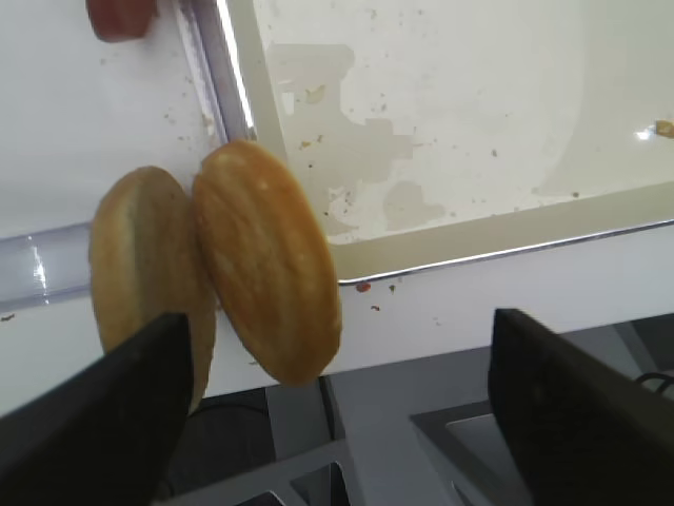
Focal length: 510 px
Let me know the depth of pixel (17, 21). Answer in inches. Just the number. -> 8.3
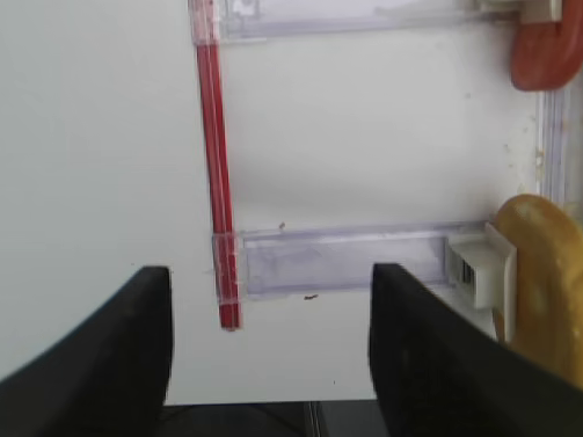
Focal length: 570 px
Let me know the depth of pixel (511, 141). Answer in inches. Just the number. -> 11.2
